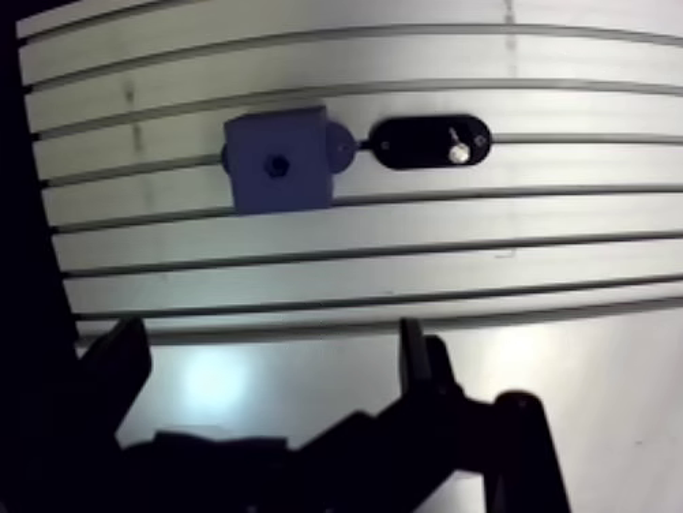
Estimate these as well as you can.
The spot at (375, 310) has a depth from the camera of 20.0 inches.
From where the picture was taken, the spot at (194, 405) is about 21.3 inches away.
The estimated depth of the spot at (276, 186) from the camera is 15.6 inches.
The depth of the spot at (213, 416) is 21.4 inches.
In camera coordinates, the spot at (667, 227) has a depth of 18.2 inches.
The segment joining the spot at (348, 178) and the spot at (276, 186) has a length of 3.5 inches.
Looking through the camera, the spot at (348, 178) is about 18.2 inches away.
